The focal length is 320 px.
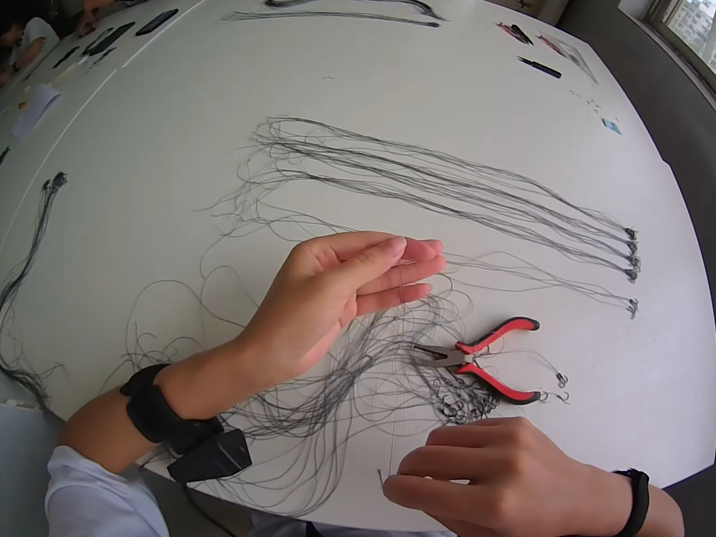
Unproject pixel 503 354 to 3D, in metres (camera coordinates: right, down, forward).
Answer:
(0.129, 0.076, 0.260)

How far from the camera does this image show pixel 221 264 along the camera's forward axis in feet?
0.929

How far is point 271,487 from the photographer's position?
0.209 m

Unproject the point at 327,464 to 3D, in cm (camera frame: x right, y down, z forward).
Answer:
(-2.6, 15.3, 22.1)

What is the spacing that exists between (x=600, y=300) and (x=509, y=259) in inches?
5.05

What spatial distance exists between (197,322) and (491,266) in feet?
0.909

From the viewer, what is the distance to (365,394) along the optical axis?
9.58 inches

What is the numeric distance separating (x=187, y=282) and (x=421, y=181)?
0.840 feet

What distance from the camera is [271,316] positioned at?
0.173m

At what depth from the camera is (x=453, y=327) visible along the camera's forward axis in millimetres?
269

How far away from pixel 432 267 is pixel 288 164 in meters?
0.201

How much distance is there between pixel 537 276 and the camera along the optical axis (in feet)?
0.963

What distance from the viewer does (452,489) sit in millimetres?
115

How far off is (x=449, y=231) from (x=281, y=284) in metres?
0.186

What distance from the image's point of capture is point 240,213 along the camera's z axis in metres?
0.302

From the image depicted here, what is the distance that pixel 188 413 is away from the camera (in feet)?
0.564

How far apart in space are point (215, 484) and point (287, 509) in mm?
64

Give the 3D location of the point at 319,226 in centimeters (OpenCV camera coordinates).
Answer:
(-3.5, -3.9, 29.8)
